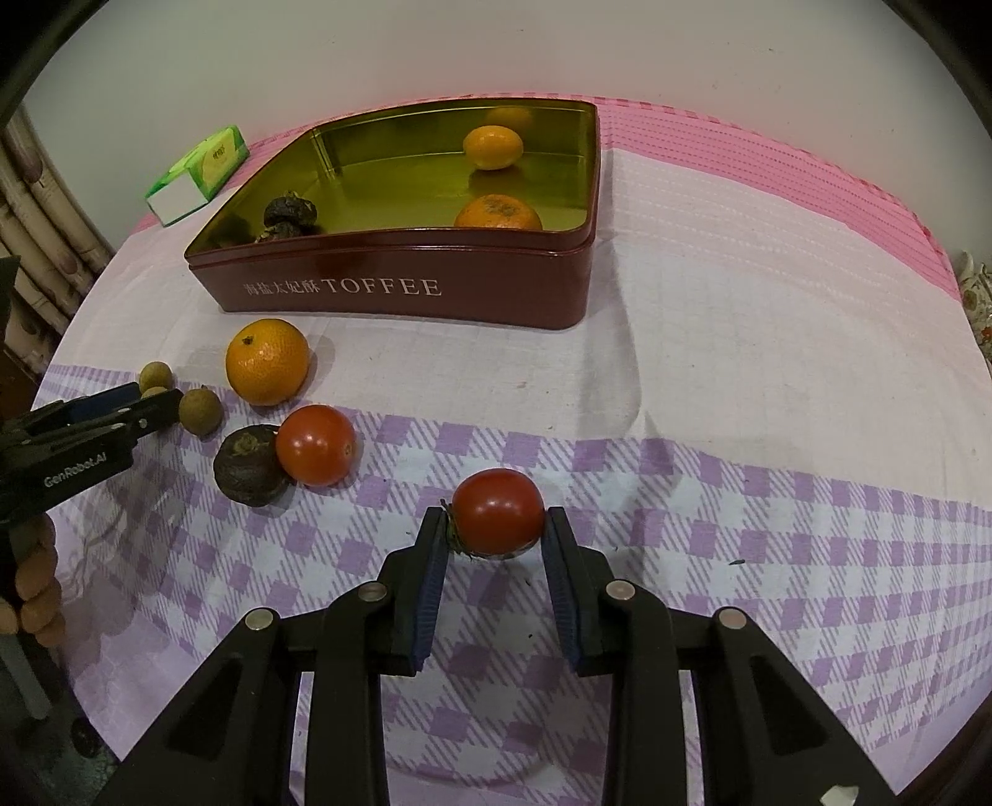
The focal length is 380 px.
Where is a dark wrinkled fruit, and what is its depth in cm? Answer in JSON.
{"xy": [250, 466], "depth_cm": 12.4}
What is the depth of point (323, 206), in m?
0.237
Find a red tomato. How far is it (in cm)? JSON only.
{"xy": [498, 512], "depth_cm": 10.8}
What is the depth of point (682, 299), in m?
0.165
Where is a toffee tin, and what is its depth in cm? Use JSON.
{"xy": [395, 290], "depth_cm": 15.9}
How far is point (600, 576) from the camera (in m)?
0.084
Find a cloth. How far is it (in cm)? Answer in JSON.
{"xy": [744, 298], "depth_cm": 16.3}
